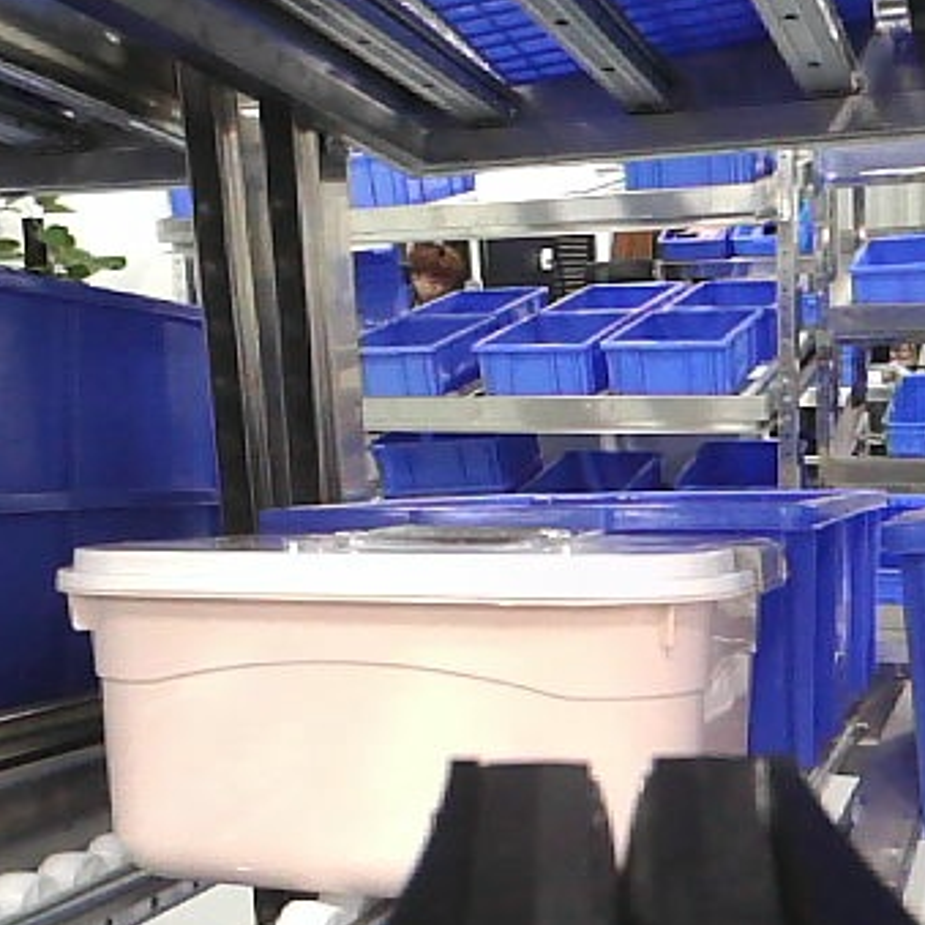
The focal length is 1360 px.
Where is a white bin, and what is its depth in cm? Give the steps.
Location: (296, 683)
Endpoints: (106, 727), (747, 693)
Apparent size = sqrt((747 - 106)^2 + (727 - 693)^2) = 642 px
Physical size ≈ 29.6 cm
Depth = focal length * physical size / apparent size = 1360 * 29.6 / 642 = 62.7 cm
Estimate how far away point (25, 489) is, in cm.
96.6
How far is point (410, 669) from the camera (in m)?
0.561
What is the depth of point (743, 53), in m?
1.014
